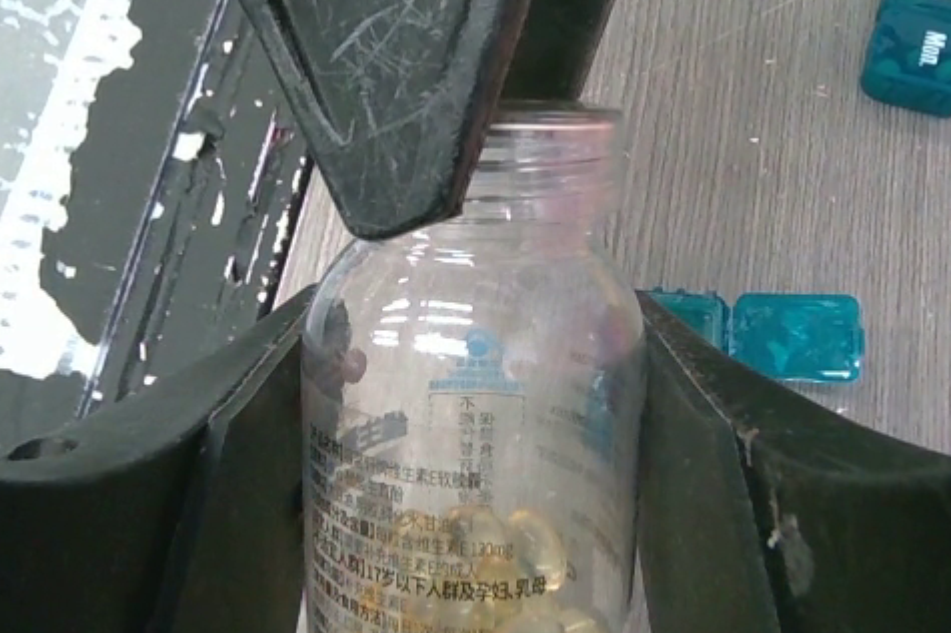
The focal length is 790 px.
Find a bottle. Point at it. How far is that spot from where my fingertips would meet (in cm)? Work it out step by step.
Where the fingertips would meet: pixel (474, 305), depth ≈ 14.9 cm
Bottle: pixel (471, 361), depth ≈ 9.6 cm
Ahead = object depth - fingertip depth = 9.6 - 14.9 = -5.3 cm
Right of the fingertips ≈ 0.0 cm
Down from the fingertips ≈ 0.0 cm
Total distance = √(ahead² + right² + down²) = √((-5.3)² + 0.0² + 0.0²) = 5.3 cm
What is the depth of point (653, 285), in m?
0.293
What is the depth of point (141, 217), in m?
0.325
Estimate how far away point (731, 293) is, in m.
0.288
